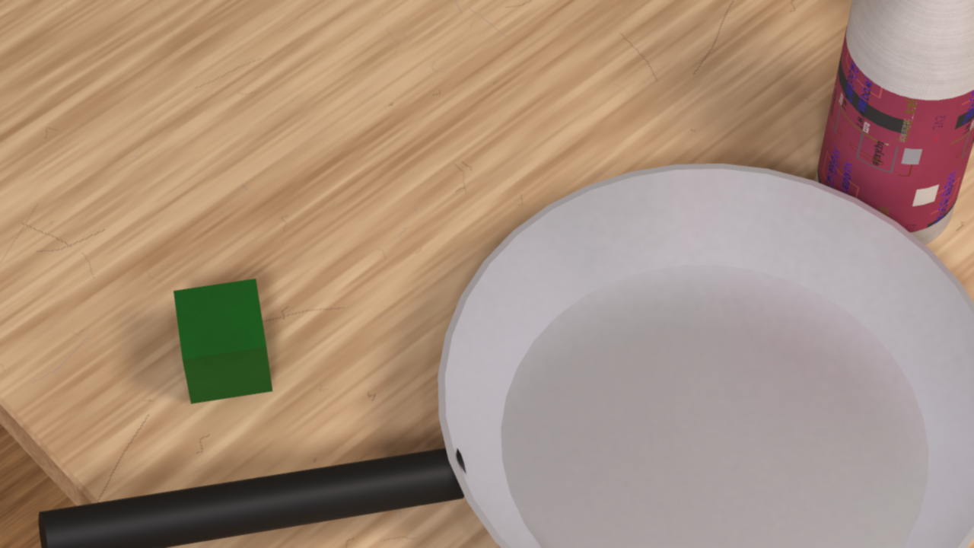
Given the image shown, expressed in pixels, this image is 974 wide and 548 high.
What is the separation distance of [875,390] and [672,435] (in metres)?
0.094

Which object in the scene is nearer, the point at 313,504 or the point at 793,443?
the point at 313,504

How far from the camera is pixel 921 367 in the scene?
98.7 cm

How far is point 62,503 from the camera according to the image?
1794 millimetres

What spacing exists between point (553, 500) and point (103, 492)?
19.3 cm

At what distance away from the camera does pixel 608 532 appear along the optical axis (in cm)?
94.9

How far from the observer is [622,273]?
102.3 centimetres

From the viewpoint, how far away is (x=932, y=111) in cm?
95.3

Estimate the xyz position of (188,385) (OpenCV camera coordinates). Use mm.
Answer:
(-130, 49, 976)

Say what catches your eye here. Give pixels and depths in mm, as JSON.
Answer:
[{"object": "cube", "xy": [222, 341], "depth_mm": 964}]

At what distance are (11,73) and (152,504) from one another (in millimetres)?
302

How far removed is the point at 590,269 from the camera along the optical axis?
1.015 meters

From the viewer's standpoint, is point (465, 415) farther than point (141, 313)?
No

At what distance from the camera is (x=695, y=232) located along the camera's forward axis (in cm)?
102.1

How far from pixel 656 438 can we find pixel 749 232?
110mm

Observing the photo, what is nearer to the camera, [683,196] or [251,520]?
[251,520]

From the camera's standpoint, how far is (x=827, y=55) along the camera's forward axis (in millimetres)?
1106

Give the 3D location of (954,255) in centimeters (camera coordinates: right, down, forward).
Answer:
(21.6, -0.9, 103.7)
